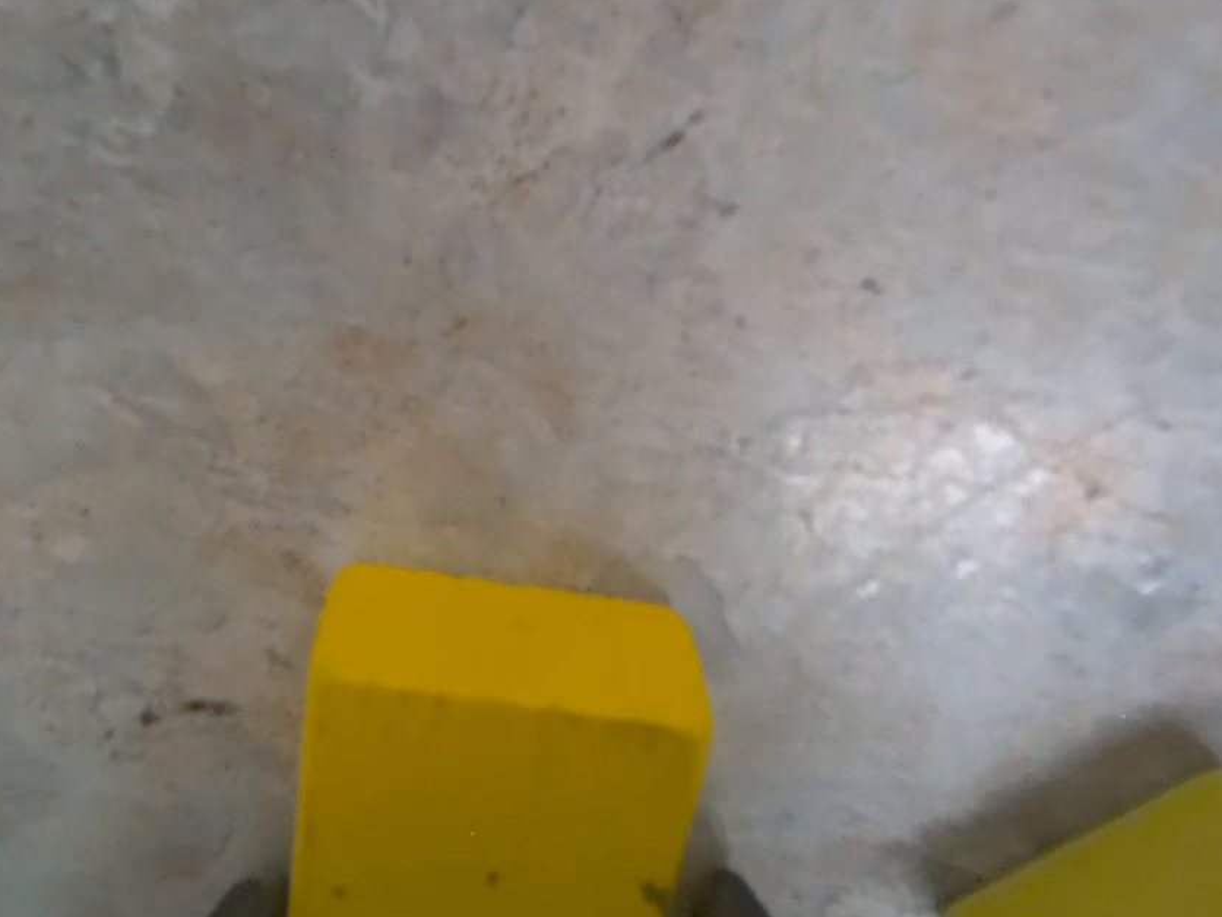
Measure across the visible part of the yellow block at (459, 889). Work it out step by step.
Physical size ≈ 2.8 cm
Edges: (291, 873), (669, 909)
Size in the image = √((669 − 291)² + (909 − 873)²) = 380 px
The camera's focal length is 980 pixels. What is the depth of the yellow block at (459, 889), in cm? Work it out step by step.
Depth = focal length × physical size ÷ size in the image = 980 × 2.8 ÷ 380 = 7.2 cm
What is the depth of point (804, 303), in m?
0.071
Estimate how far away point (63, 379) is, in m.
0.075
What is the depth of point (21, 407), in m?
0.076
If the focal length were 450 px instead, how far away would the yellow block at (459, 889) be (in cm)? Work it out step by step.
Depth = focal length × physical size ÷ size in the image = 450 × 2.8 ÷ 380 = 3.3 cm
